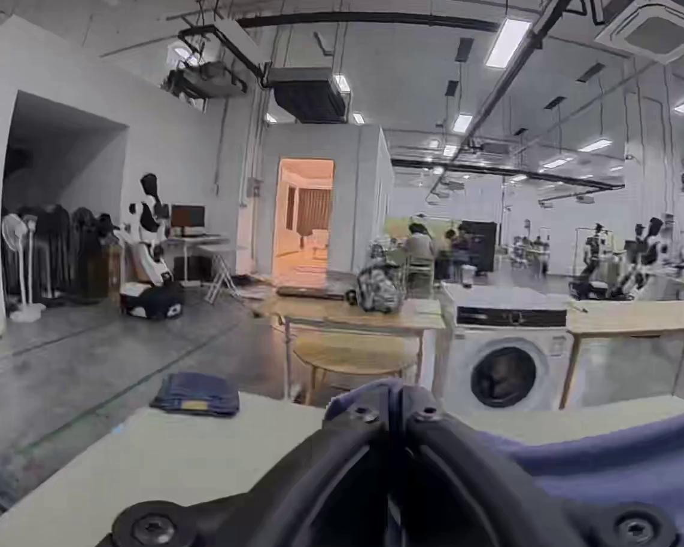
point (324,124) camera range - 6.3 m.
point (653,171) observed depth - 4.4 m.
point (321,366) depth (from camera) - 1.8 m.
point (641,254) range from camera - 3.3 m.
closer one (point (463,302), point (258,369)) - Point (463,302).
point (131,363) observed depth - 2.4 m.
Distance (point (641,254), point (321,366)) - 4.3 m.
